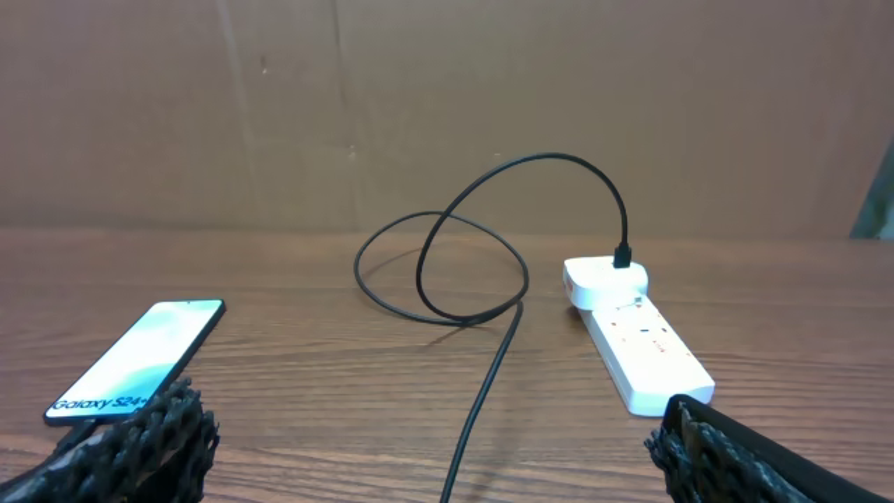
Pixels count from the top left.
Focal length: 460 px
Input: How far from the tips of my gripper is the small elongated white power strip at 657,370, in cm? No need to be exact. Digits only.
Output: 29
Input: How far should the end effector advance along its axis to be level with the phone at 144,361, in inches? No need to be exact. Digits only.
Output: 9
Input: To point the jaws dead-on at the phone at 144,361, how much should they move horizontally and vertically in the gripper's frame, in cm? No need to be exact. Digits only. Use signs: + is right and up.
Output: (-26, -17)
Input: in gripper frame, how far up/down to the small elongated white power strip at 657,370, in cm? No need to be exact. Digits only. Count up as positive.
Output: -15
